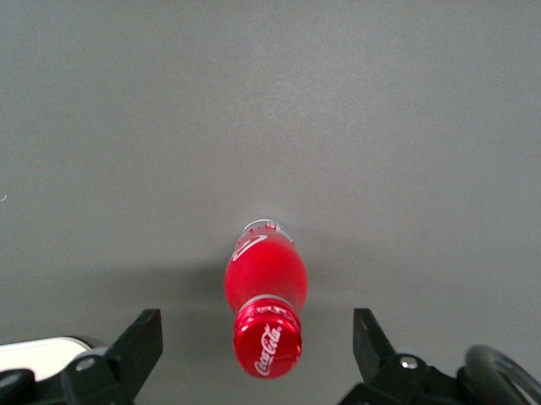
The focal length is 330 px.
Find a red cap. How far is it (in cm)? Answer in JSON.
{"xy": [267, 343], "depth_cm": 11.4}
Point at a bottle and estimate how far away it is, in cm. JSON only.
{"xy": [265, 284], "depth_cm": 15.0}
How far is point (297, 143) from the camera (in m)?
0.298
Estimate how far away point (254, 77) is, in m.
0.292
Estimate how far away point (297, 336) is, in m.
0.116
